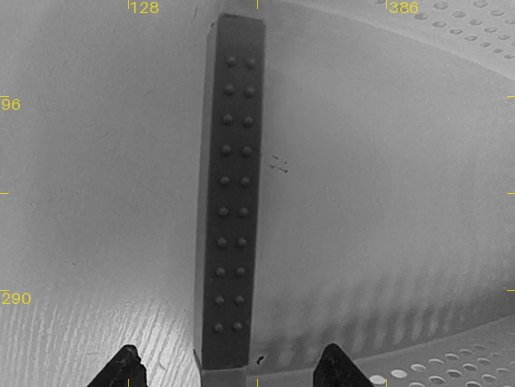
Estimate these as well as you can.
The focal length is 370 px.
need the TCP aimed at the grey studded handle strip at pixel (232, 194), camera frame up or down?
Up
